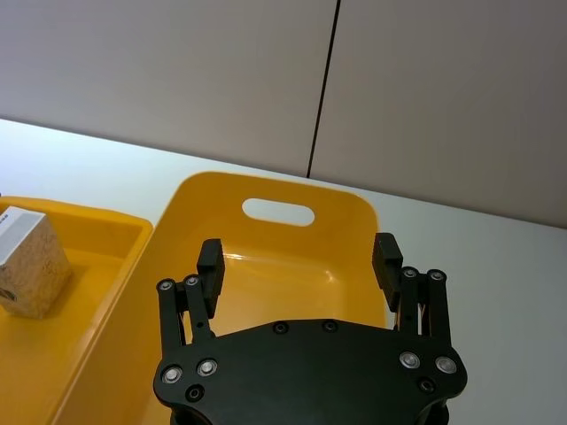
Input: Depth check: is the spot at column 468, row 363 in front of the spot at column 525, row 185 from the camera's point of view? Write 1 for yes and 0 for no.
Output: 1
Input: What depth does the camera see the spot at column 398, row 142 at? Answer in centimeters. Use a full sentence.
Output: From the look of it, the spot at column 398, row 142 is 46.2 cm from the camera.
Input: the depth at the spot at column 217, row 113? Answer in centimeters. Use a full sentence.
Output: The distance from the camera to the spot at column 217, row 113 is 49.4 cm.
Input: 69 cm — is the spot at column 400, row 173 closer than that to the camera? Write 1 for yes and 0 for no.
Output: 1
Input: Along the viewing direction, how far away is the spot at column 397, row 388? Answer in centimeters. Use a full sentence.
Output: The distance between the lens and the spot at column 397, row 388 is 10.1 cm.
Input: Let me know the depth of the spot at column 56, row 236. Answer in centimeters. Use a full sentence.
Output: The camera sees the spot at column 56, row 236 at a depth of 34.1 cm.
Input: If you measured straight from the spot at column 525, row 185 to the spot at column 400, row 173 with a ruler, what would you get? Answer in centimeters. Use a full sentence.
Output: The vector from the spot at column 525, row 185 to the spot at column 400, row 173 has a length of 16.2 cm.
Input: How much is the distance from the spot at column 468, row 363 to the spot at column 56, row 236? Answer in centimeters. Use a full sentence.
Output: The real-world distance between the spot at column 468, row 363 and the spot at column 56, row 236 is approximately 44.7 cm.
